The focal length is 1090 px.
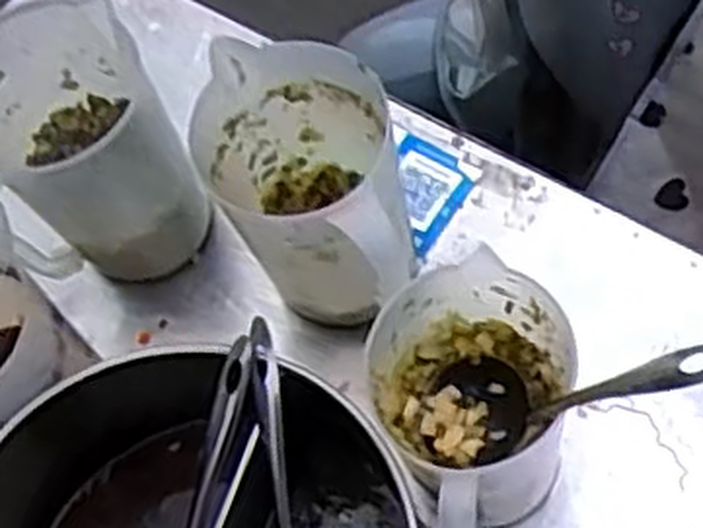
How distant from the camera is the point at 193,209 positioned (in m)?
0.937

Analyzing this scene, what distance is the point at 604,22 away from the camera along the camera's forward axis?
1080 mm

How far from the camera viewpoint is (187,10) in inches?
42.14

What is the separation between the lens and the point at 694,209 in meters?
1.196

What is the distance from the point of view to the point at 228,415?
73.9cm

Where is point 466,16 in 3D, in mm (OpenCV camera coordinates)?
(136, -282, 1296)

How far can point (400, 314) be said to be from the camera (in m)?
0.703

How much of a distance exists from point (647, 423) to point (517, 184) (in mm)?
237

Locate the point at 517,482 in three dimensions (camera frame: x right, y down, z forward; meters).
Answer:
(0.128, 0.170, 0.830)

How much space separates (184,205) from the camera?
924mm

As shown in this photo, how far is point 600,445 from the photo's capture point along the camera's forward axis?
0.845 m

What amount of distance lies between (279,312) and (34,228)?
0.194 m

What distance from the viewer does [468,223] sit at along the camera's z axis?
3.071 ft

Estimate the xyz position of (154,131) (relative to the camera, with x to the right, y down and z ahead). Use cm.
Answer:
(-14.1, -9.5, 86.3)
